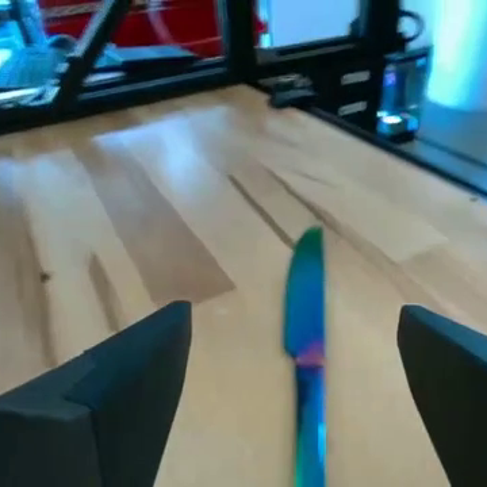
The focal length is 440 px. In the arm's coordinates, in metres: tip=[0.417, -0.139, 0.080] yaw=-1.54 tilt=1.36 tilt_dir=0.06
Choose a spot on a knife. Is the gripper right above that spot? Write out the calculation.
Knife: at (303, 337)
Spot straight below the gripper: below the picture
Gap right in the picture ≈ 0.004 m
Gap up in the picture ≈ 0.080 m
Picture right, in the arm's axes = (cos(yaw), sin(yaw)) = (cos(-1.54), sin(-1.54)) = (0.031, -1.000)
Picture up, in the arm's axes = (-sin(yaw), cos(yaw)) = (1.000, 0.031)
Move = gap right * picture right + gap up * picture up = 0.004 * (0.031, -1.000) + 0.080 * (1.000, 0.031) = (0.080, -0.002) m
Goal = tip + move = (0.417, -0.139) + (0.080, -0.002) = (0.497, -0.141) m
Distance to move = sqrt(0.080^2 + (-0.002)^2) = 0.080 m
Lined up (within 0.02 m)? 0.080 >= 0.02, so no
